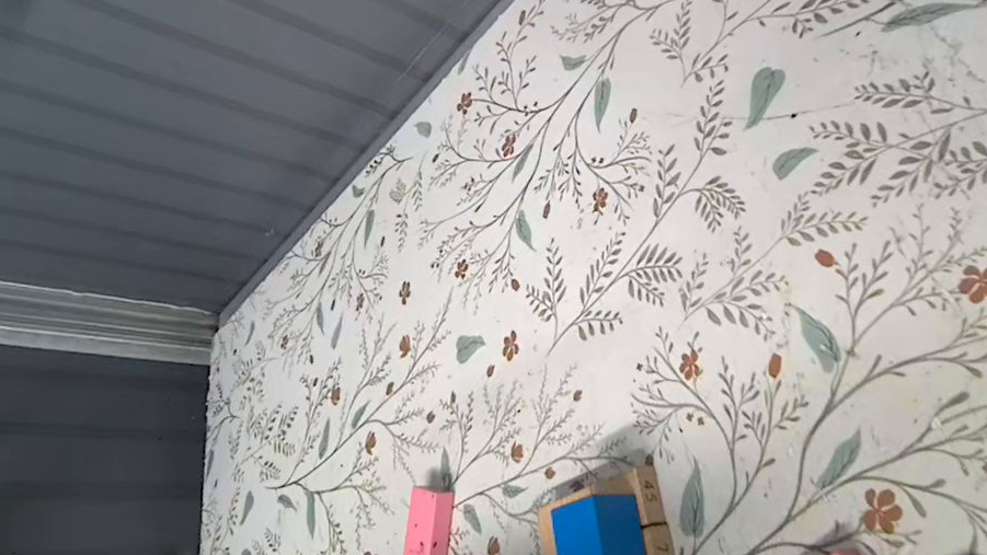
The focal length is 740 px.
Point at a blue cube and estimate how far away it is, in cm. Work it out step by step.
Location: (598, 534)
Edges: (555, 545), (641, 529)
Size in pixels = √((641 − 555)² + (545 − 529)²) = 87 px
Actual size ≈ 4.0 cm
Depth = focal length × actual size ÷ size in pixels = 740 × 4.0 ÷ 87 = 34.0 cm
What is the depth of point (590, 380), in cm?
41.4
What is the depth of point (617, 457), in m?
0.387
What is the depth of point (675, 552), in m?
0.346
